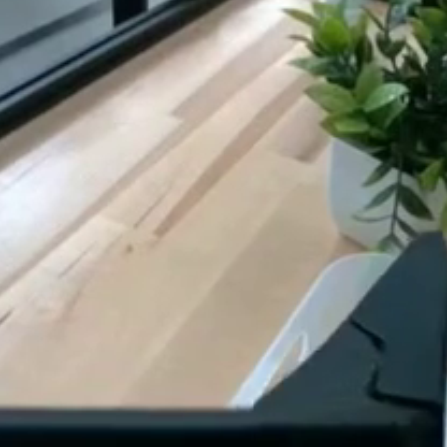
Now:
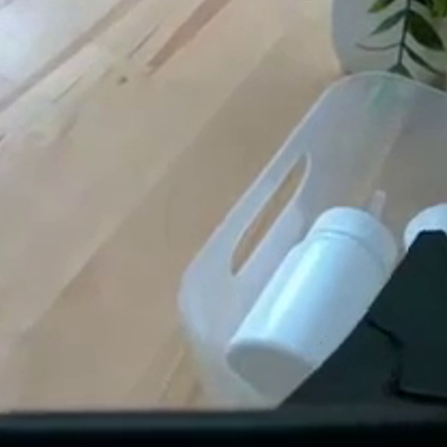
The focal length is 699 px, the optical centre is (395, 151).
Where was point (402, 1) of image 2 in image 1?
[394, 174]
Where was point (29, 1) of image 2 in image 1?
[43, 172]
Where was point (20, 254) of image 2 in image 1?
hidden
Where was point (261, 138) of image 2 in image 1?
[260, 306]
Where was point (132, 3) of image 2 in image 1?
[140, 171]
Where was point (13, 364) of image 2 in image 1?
out of view
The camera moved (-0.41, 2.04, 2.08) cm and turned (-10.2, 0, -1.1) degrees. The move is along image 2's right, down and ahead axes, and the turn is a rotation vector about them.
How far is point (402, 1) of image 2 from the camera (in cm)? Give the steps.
Match in image 1: (394, 174)
Lens distortion: small
Without the rotation = (394, 174) rotated by (10.2, 0, 1.1) degrees = (395, 49)
Shift in y = 49 − 1 = 48 px
Pixels from centre = 49 − 151 = -102 px
Depth = (focal length × move down − pixels from centre × move ahead) ÷ shift = (699 × 2.04 − (-102) × 2.08) ÷ 48 = (1425.96 − (-212.16)) ÷ 48 = 1638.12 ÷ 48 = 34.1 cm
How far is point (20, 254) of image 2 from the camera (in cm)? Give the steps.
Match in image 1: hidden, so can't triangulate
Depth ≈ 28.2 cm
